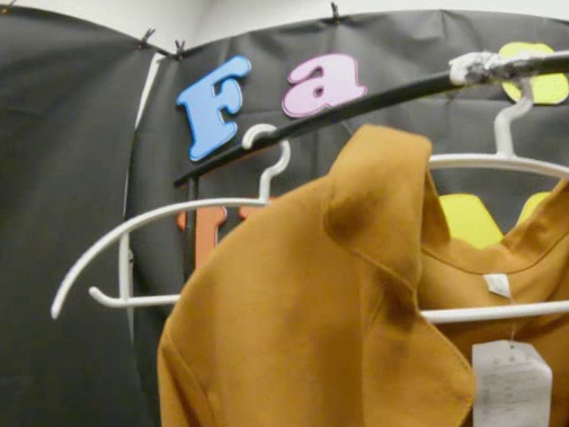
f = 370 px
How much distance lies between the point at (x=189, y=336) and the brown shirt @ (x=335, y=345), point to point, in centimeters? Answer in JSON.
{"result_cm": 7.2}
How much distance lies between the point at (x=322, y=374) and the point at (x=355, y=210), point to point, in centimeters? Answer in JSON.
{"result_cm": 9.8}
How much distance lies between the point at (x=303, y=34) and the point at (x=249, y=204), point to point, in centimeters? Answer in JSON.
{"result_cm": 88.3}
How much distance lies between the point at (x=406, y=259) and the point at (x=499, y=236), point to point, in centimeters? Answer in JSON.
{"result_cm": 62.1}
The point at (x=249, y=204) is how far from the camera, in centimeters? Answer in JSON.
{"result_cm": 31.9}
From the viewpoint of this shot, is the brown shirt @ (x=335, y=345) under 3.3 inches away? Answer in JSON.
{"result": false}
